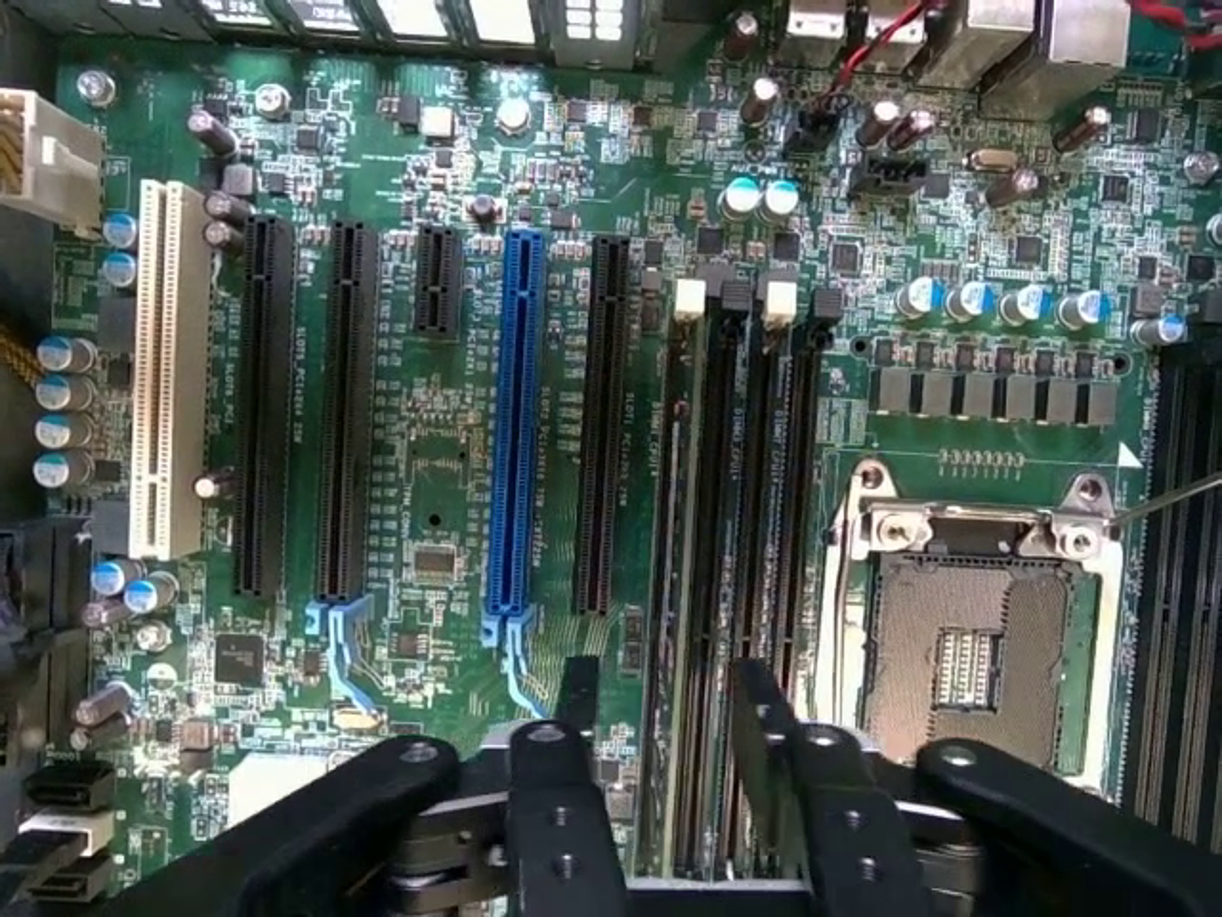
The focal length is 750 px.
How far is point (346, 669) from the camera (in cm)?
18.6
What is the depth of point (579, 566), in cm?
18.1
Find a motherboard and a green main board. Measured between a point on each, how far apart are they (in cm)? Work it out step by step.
Motherboard: at (468, 373), depth ≈ 18.4 cm
Green main board: at (638, 180), depth ≈ 18.2 cm
Difference in the image plane ≈ 6.3 cm
Depth difference = 18.4 − 18.2 = 0.2 cm
Distance = √(difference in the image plane² + depth difference²) = √(6.3² + 0.2²) = 6.3 cm
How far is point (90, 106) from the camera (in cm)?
17.7
